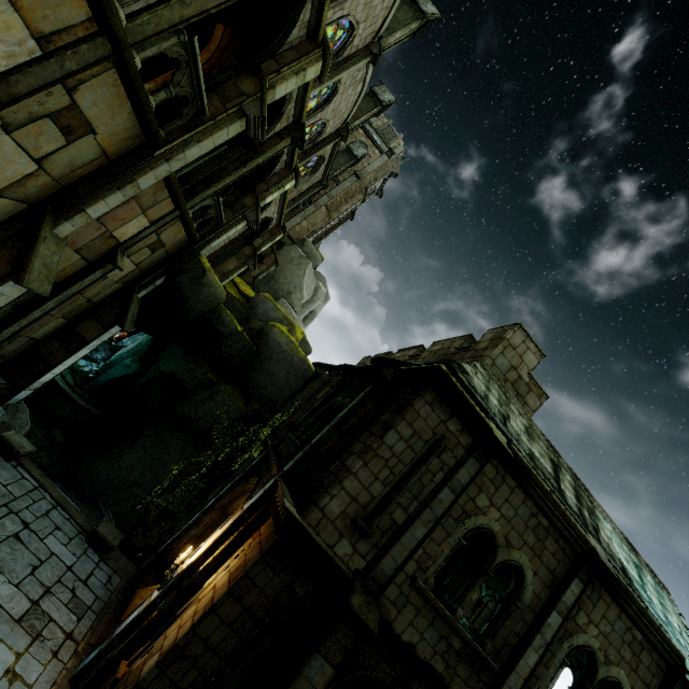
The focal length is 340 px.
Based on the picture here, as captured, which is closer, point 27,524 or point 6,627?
point 6,627

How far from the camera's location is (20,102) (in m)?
5.65

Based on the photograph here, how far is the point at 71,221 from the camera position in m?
7.84

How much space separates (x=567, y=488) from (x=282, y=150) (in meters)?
14.4

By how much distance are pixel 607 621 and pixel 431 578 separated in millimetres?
4832

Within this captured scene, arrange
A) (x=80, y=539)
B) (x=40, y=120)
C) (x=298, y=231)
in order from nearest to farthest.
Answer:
(x=40, y=120) < (x=80, y=539) < (x=298, y=231)

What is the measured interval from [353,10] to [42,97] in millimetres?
14277

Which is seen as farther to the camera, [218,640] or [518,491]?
[518,491]

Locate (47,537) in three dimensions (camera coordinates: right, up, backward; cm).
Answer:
(-797, -519, -926)

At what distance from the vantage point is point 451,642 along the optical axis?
23.1 ft

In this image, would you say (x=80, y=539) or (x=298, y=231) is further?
(x=298, y=231)

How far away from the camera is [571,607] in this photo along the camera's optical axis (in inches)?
303

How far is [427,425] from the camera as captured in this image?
7551mm

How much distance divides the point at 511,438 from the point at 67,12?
11.1 m

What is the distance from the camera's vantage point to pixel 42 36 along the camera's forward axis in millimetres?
5125

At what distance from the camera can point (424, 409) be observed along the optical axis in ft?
24.8

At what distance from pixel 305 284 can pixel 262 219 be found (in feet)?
40.2

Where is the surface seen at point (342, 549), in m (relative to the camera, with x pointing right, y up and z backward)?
(-0.03, -4.04, -6.79)

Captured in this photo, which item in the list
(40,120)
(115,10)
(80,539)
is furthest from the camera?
(80,539)

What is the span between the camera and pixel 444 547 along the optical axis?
7211mm

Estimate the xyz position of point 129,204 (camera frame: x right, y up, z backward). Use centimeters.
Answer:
(-597, 390, -957)

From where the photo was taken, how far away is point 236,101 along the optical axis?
29.2ft

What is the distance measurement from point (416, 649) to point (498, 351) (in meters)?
7.28
